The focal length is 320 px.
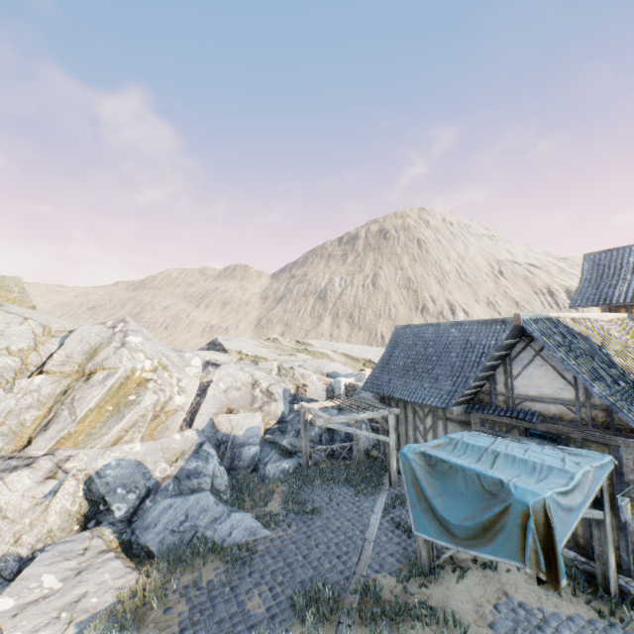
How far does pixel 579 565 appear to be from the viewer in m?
7.68

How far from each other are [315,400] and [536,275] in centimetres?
7656

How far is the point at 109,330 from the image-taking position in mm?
16672

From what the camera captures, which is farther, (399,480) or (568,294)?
(568,294)

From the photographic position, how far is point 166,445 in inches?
505

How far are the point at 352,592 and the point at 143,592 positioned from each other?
16.8 ft

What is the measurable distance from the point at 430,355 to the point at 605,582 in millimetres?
7993

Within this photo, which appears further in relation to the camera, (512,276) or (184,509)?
(512,276)

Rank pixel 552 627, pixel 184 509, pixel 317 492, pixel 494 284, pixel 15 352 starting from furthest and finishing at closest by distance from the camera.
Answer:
1. pixel 494 284
2. pixel 15 352
3. pixel 317 492
4. pixel 184 509
5. pixel 552 627

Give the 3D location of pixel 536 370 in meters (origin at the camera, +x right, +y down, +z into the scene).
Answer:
(6.19, 1.52, 8.94)

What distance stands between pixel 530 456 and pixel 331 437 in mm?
10705

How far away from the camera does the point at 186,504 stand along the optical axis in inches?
414

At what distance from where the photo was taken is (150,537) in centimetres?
945

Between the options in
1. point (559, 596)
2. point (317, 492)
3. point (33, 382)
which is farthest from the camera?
point (33, 382)

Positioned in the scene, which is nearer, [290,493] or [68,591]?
[68,591]

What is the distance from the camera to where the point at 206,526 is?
9898 mm

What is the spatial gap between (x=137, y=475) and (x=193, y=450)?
2.08 meters

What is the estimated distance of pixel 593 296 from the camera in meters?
15.8

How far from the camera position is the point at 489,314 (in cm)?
6469

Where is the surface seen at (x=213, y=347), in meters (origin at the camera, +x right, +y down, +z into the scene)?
(-9.96, 2.91, 30.50)

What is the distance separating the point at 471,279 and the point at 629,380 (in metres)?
73.2

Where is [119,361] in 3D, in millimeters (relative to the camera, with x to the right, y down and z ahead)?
(-9240, 2061, 14820)

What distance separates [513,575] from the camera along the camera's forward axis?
7824 millimetres
